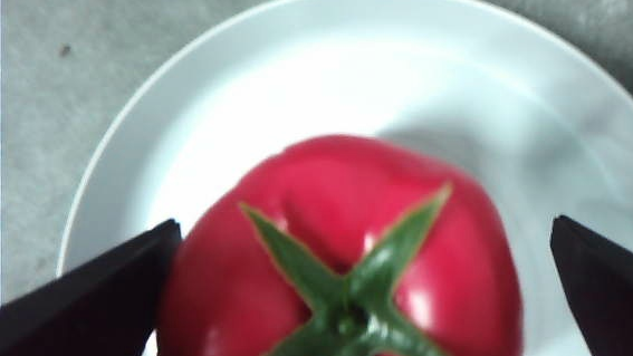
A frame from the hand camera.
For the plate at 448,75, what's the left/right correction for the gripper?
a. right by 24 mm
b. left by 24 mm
a. right by 24 mm
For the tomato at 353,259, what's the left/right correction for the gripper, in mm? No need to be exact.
Left by 3 mm
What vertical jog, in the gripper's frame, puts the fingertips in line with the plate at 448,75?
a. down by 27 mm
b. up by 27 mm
b. up by 27 mm
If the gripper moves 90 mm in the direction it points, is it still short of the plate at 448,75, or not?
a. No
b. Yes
a. No
